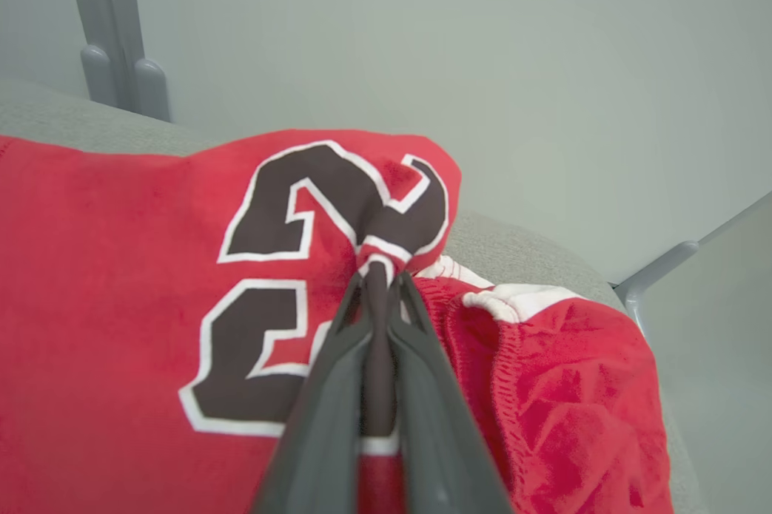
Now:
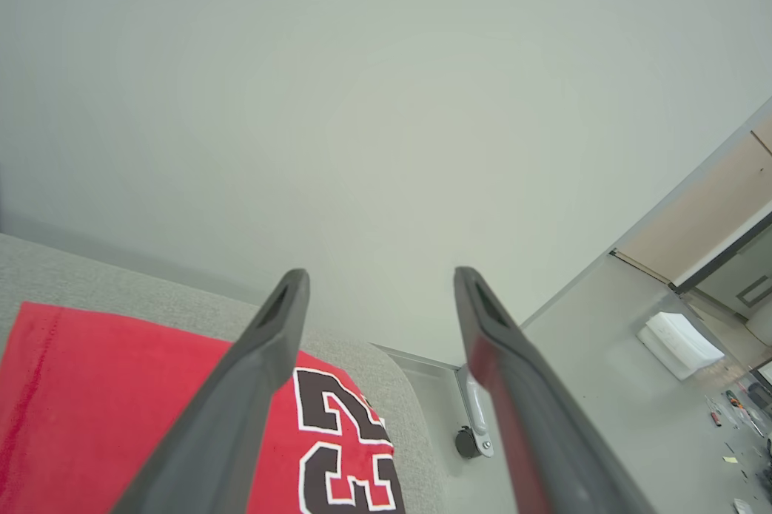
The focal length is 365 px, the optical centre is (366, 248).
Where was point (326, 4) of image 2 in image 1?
out of view
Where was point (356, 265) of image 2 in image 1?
[509, 172]
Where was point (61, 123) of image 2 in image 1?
[220, 29]
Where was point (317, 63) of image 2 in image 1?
out of view
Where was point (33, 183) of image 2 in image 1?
[198, 99]
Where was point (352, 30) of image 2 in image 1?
out of view
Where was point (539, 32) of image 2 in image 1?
out of view
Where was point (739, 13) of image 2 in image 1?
out of view
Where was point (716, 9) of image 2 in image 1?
out of view
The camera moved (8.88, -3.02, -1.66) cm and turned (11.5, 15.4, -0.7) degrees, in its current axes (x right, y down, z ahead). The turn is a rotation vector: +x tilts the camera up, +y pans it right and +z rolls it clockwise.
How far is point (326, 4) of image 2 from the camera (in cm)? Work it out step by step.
Same point in image 1: out of view, so can't triangulate
Depth by eye ≈ 42.0 cm
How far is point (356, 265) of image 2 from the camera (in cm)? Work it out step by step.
Same point in image 1: (509, 172)
Lens distortion: small
Corrected for the turn = (509, 172) rotated by (-11.5, -15.4, 0.7) degrees = (403, 250)
Shift in x = 403 - 356 = 47 px
Pixels from centre = 403 - 366 = 37 px
Depth = (focal length · move right - pixels from centre · move ahead) / shift = (365 · 8.88 - 37 · (-1.66)) / 47 = (3241.2 - (-61.42)) / 47 = 3302.62 / 47 = 70.3 cm
